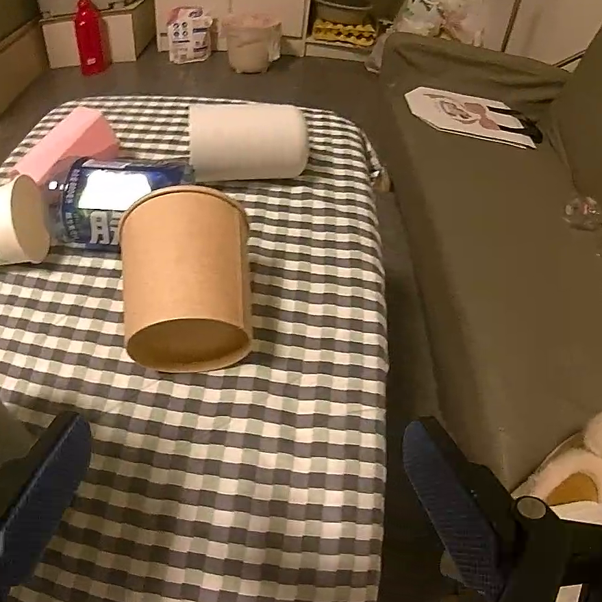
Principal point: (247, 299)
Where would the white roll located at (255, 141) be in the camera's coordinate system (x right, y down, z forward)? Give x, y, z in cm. (0.4, -13.3, 33.6)
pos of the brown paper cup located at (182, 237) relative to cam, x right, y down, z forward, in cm (-3.8, -3.5, 23.3)
